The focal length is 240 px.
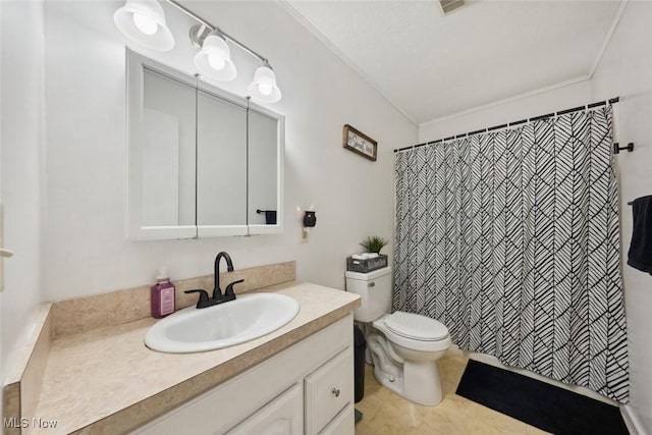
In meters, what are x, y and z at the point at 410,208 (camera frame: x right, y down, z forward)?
(0.80, -0.09, 2.29)

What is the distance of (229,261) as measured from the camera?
0.95 m

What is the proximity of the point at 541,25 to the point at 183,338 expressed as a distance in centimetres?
253

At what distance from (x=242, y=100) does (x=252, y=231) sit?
621mm

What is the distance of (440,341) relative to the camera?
145 cm

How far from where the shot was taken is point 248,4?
1185mm

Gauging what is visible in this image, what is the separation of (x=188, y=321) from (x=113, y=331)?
20 centimetres

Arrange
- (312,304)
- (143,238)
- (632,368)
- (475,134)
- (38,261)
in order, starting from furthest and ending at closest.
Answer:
(475,134), (632,368), (312,304), (143,238), (38,261)

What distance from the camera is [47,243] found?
2.28 feet

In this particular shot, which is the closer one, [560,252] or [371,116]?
[560,252]

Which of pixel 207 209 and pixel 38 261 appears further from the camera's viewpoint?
pixel 207 209

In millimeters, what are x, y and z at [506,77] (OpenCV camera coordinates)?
(1534, -1184, 2031)

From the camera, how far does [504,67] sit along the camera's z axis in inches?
74.7

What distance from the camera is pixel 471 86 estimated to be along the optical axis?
2.14 metres

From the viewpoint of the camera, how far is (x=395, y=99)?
2352 mm

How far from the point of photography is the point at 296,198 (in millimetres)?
1437

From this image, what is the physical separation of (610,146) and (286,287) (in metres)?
2.06

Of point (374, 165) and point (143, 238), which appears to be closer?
point (143, 238)

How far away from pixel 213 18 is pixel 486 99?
8.17ft

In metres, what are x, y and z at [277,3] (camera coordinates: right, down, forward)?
(-0.27, -1.18, 1.32)

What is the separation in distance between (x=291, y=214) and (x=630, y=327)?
6.56 feet

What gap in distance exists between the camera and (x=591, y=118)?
148cm

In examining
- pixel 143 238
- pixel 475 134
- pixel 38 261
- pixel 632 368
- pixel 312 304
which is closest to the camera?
pixel 38 261
